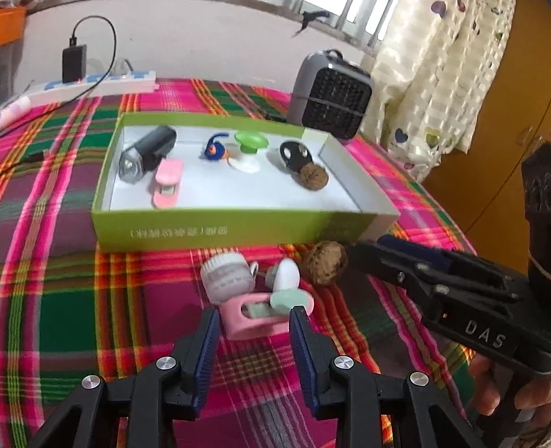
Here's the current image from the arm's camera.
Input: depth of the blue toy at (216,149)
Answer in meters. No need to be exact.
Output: About 0.22 m.
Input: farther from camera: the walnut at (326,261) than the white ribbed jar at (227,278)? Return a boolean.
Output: True
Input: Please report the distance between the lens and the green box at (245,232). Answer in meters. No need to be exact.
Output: About 0.16 m.
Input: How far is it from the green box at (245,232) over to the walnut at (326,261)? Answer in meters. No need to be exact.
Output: About 0.05 m.
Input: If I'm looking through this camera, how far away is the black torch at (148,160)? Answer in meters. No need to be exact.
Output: About 0.18 m.
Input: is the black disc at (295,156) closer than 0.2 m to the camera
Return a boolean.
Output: False
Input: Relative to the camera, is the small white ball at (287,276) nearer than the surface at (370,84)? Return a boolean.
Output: True
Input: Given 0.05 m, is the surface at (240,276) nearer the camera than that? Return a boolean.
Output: False
